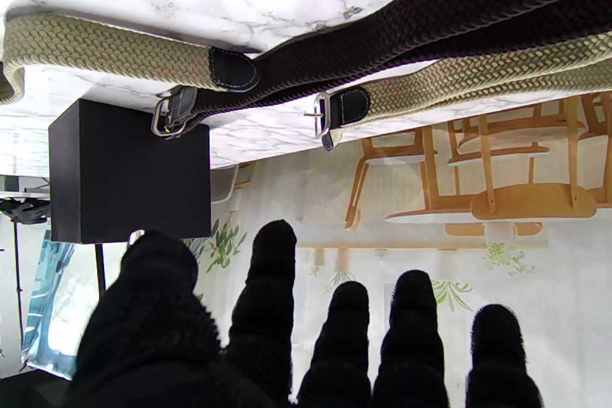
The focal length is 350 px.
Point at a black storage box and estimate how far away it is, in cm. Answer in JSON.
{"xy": [127, 176], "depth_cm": 37.4}
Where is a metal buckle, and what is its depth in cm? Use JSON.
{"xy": [172, 108], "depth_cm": 32.4}
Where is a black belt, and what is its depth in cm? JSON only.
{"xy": [469, 14], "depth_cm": 17.2}
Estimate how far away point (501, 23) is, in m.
0.192
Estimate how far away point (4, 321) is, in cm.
251.6
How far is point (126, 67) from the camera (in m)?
0.229
